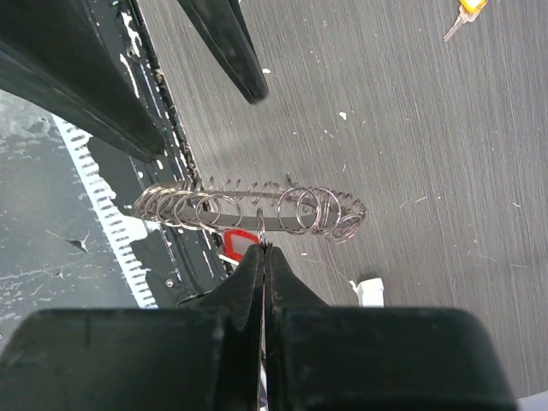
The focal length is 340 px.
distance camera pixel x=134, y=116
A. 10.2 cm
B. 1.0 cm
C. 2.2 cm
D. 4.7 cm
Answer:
A.
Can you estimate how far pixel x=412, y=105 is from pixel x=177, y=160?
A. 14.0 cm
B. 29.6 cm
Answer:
B.
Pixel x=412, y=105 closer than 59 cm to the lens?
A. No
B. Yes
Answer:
B.
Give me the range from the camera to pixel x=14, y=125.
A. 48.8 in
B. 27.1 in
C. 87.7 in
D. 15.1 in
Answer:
D.
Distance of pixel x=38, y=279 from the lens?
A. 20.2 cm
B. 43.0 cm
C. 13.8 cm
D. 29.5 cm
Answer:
B.
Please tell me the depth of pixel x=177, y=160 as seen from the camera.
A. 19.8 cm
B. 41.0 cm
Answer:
B.
